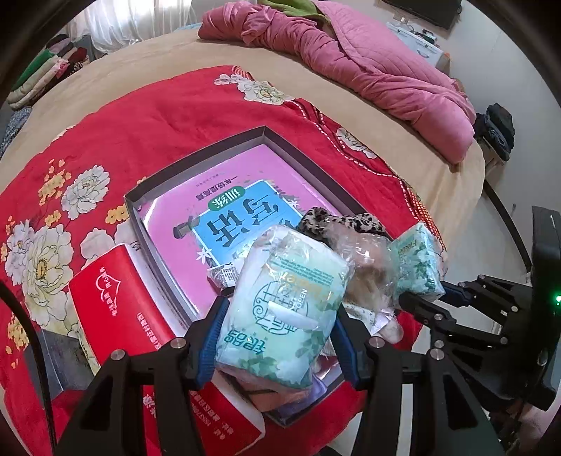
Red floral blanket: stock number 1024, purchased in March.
> What depth does the camera see the spot near x=231, y=203 at? Reply in plain English.
25.6 cm.
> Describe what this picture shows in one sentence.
Black robotic grippers hold plastic-wrapped white and teal packs near an open box of assorted items on a bed with a red floral blanket.
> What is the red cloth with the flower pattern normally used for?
Covering a bed
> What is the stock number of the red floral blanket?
1024
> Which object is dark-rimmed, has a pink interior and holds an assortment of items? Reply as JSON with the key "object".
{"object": "box"}
